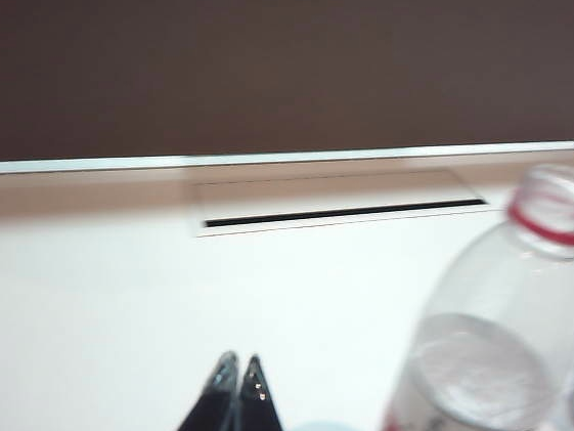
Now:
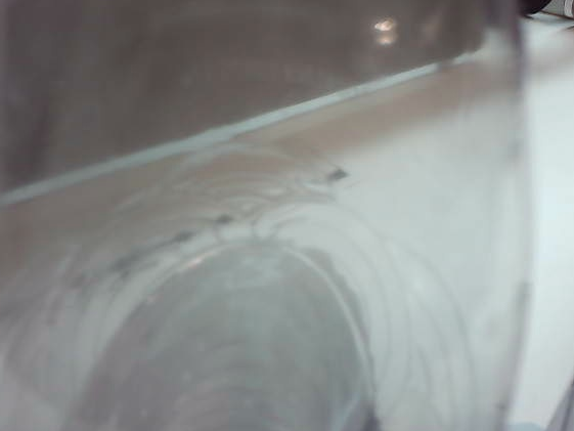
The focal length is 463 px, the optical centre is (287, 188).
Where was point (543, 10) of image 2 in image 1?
out of view
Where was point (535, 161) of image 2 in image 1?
out of view
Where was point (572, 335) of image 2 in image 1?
out of view
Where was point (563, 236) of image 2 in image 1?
out of view
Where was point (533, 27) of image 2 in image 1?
out of view
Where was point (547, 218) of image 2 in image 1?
out of view
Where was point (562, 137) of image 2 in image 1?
out of view
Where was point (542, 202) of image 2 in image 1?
out of view
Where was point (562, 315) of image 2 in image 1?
out of view
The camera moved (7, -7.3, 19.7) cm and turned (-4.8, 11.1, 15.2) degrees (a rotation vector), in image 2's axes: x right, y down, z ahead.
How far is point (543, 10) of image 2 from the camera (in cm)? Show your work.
Match in image 1: out of view, so can't triangulate
Estimated depth ~ 89.4 cm
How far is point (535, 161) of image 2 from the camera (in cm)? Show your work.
Match in image 1: out of view, so can't triangulate
Estimated depth ~ 47.2 cm
